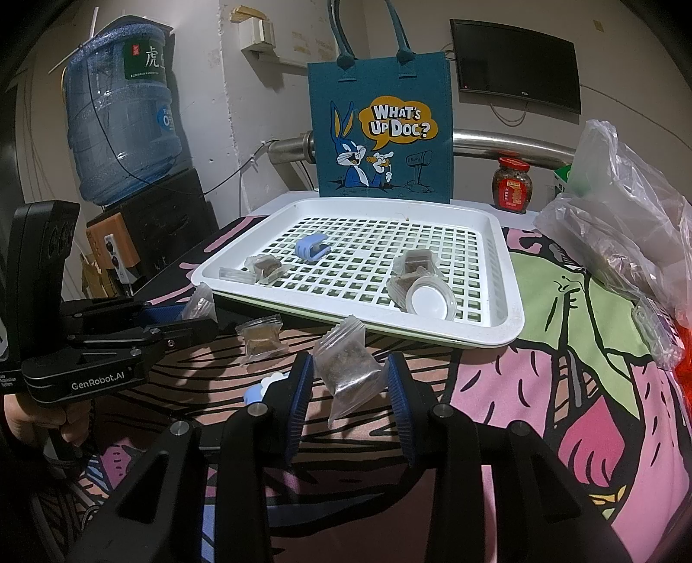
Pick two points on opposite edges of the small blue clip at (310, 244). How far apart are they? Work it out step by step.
Real size ≈ 3.0 cm
Edges: (305, 236), (319, 259)
Size in the image = sqrt((319 - 305)^2 + (259 - 236)^2) = 27 px
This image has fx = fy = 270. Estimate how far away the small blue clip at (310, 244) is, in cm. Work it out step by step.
Depth = focal length * real size / size in the image = 270 * 3.0 / 27 = 30.0 cm
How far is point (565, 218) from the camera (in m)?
0.27
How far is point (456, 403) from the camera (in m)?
0.15
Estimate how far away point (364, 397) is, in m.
0.12
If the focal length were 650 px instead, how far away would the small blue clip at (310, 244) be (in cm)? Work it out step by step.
Depth = focal length * real size / size in the image = 650 * 3.0 / 27 = 72.2 cm
